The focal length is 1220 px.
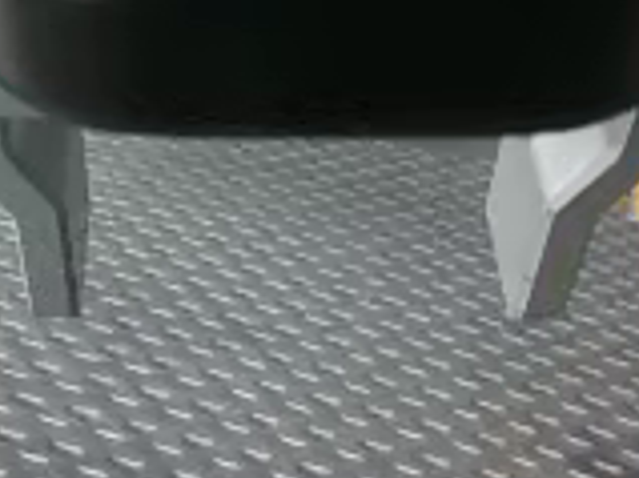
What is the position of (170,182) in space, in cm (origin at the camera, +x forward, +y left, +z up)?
(57.8, 7.1, 2.7)

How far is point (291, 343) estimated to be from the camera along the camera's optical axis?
1.568 ft

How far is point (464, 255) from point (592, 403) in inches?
4.26

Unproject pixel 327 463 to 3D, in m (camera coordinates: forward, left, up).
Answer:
(0.418, -0.003, -0.077)

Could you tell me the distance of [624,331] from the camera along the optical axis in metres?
0.535

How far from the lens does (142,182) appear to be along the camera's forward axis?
0.572 metres

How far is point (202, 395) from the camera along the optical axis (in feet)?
1.435

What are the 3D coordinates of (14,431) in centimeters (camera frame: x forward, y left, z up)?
(39.9, 10.1, -6.4)

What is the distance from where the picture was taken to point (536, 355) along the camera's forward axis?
1.653 feet

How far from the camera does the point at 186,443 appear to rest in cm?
41.3

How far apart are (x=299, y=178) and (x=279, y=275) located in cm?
9.6

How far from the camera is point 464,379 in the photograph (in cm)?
47.8

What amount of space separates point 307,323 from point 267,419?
0.068m

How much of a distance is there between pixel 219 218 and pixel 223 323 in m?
0.086

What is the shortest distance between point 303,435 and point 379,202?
191mm

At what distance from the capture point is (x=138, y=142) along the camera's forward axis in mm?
608

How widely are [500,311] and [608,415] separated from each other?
0.072 meters

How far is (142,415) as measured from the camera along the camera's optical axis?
0.420m
